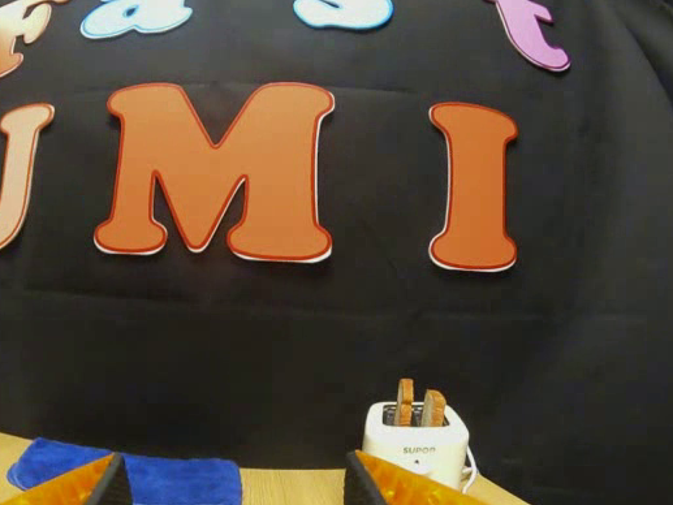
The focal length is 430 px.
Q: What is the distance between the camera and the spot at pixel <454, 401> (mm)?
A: 612 millimetres
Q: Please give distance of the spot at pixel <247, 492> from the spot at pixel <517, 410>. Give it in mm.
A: 462 millimetres
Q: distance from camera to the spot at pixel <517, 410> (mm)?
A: 615 millimetres
